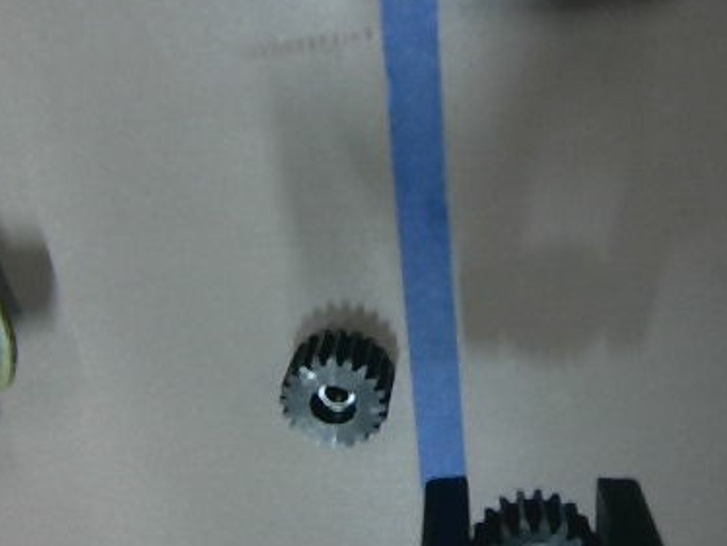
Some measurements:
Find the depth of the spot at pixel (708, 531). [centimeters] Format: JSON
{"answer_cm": 20.0}
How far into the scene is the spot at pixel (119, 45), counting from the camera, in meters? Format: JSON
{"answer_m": 0.164}
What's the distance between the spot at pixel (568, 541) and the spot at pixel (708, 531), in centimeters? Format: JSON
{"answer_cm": 7.1}
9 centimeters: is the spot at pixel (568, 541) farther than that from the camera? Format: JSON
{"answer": true}
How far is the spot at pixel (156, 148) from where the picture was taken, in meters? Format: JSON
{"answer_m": 0.173}
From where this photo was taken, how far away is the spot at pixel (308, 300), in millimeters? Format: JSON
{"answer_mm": 184}
